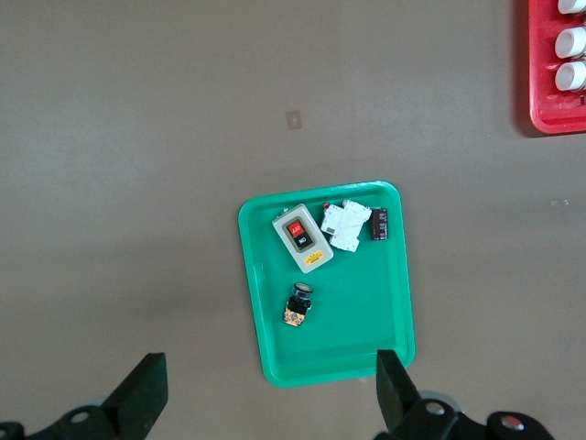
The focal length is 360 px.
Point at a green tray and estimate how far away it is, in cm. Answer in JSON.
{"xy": [361, 315], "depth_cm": 61.5}
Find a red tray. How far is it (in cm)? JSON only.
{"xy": [558, 112], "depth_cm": 57.9}
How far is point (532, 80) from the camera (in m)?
0.562
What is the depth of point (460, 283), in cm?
61.7
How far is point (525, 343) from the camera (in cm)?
63.5
